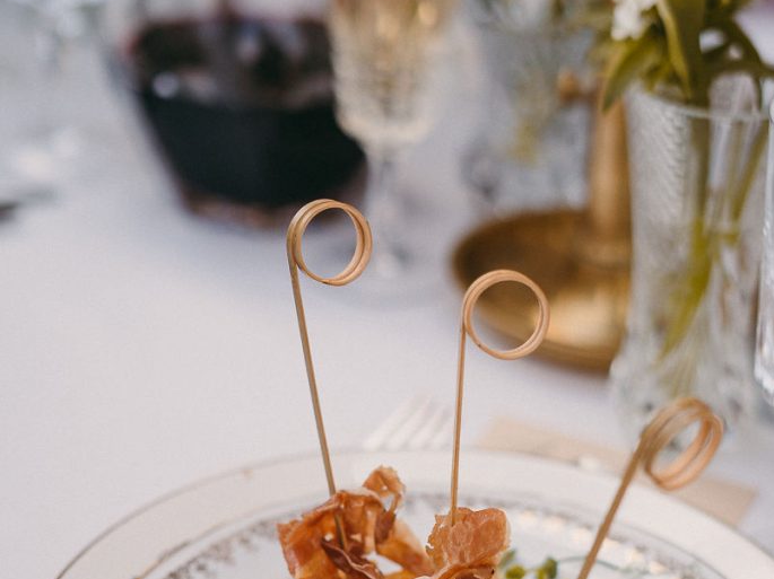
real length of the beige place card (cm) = 10.6
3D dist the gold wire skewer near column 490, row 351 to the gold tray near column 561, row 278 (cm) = 30.2
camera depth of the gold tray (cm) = 91.5
